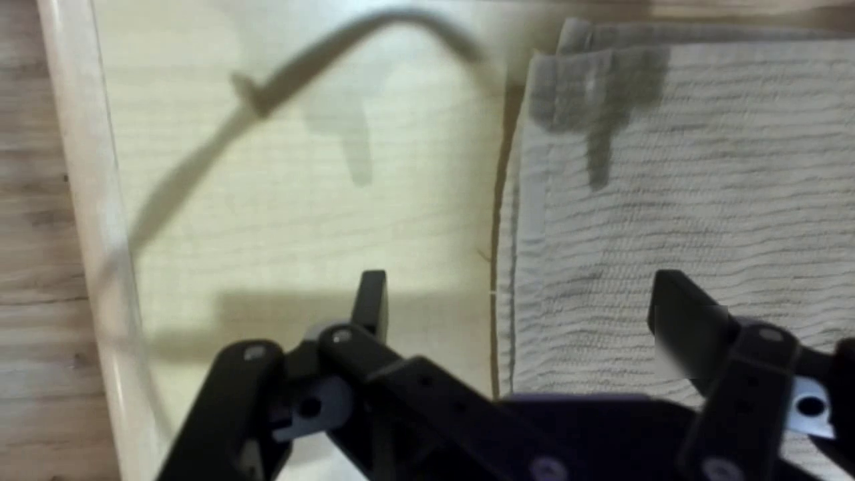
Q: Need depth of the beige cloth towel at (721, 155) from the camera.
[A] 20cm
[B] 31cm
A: A
